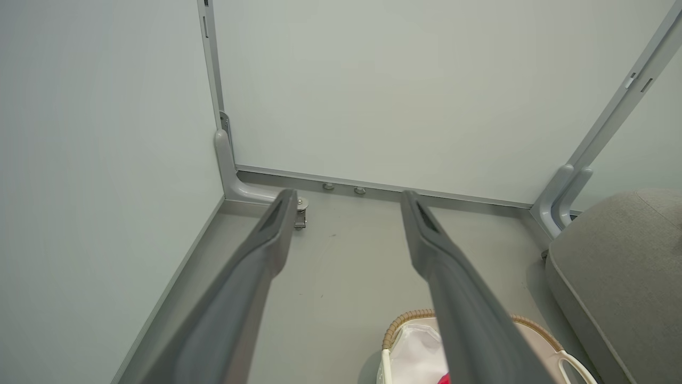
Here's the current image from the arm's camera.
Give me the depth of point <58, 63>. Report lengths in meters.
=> 0.203 meters
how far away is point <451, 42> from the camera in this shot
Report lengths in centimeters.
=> 50.8 centimeters
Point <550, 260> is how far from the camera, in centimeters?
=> 55.6 centimeters
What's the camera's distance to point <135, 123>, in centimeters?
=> 30.3 centimeters
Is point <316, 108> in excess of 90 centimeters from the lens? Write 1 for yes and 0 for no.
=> 0
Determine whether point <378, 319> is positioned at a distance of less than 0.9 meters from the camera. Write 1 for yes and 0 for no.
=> 1
